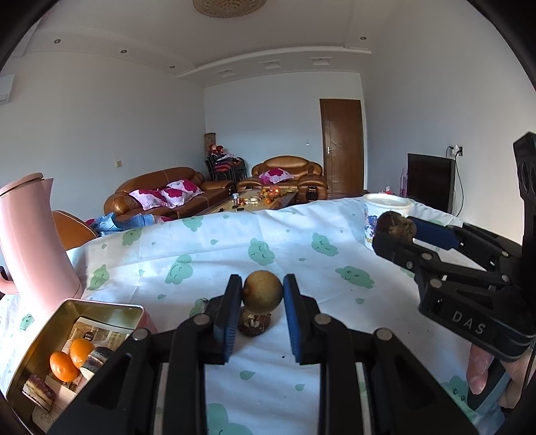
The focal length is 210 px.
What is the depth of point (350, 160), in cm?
383.6
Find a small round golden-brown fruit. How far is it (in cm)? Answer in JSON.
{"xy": [263, 290], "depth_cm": 11.1}
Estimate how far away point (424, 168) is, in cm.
125.6
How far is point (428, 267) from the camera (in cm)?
8.5
